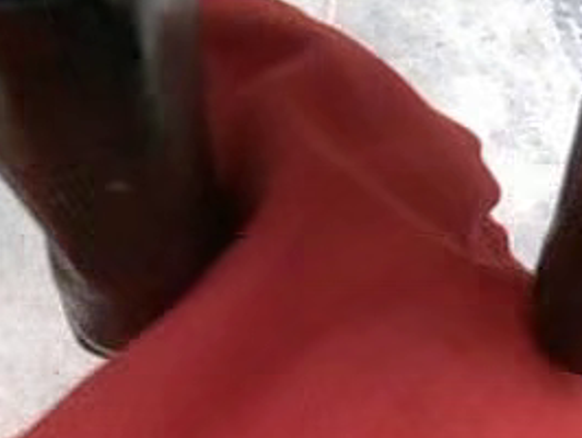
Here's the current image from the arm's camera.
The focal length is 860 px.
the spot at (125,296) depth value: 2.9 inches
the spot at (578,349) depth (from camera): 3.1 inches
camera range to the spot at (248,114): 3.8 inches
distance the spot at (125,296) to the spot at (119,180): 0.6 inches
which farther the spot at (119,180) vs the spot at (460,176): The spot at (460,176)
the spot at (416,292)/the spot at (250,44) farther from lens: The spot at (250,44)
